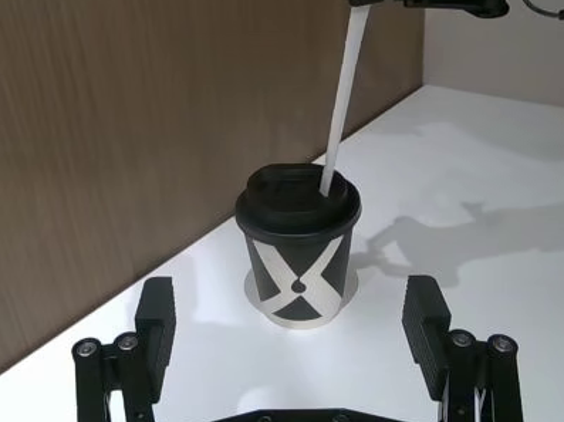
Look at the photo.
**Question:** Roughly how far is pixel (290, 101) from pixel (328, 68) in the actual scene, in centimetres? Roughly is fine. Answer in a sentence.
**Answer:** Going straight from pixel (290, 101) to pixel (328, 68) covers 8 centimetres.

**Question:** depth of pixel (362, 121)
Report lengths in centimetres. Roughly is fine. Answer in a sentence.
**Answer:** Pixel (362, 121) is at a depth of 76 centimetres.

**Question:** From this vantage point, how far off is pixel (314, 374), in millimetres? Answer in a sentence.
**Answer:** Looking through the camera, pixel (314, 374) is about 392 millimetres away.

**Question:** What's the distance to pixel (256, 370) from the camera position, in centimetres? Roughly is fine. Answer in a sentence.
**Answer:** From the lens, pixel (256, 370) is about 40 centimetres away.

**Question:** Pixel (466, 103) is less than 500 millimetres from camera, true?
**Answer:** no

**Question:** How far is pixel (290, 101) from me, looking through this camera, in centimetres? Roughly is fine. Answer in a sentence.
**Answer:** Measured from the camera, pixel (290, 101) is 61 centimetres away.

